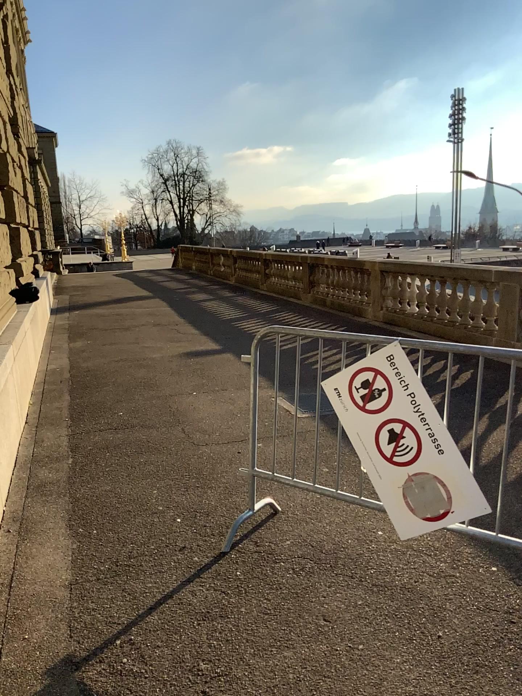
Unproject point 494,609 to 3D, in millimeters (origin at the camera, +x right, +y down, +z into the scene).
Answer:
(1006, 1151, 2447)

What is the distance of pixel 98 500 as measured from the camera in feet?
11.3

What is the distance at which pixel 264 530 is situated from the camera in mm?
3098

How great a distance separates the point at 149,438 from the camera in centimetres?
448

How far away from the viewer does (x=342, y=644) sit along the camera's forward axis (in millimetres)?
2250

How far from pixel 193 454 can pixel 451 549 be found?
1.96 metres

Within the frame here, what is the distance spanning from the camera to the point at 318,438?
4.35 metres

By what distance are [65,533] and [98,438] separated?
1446 mm

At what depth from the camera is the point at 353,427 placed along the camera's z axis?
2660 mm

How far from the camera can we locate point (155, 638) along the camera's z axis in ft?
7.44

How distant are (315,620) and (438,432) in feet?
3.09

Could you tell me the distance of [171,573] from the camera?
2705mm

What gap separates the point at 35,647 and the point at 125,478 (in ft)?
5.11

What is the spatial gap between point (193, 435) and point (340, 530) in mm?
1748

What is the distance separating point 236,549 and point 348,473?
3.91 feet

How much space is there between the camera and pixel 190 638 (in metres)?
2.27

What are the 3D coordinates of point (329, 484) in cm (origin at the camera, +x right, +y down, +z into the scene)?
(45, 93, 369)

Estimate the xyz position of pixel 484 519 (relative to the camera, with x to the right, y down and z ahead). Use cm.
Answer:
(100, 80, 256)
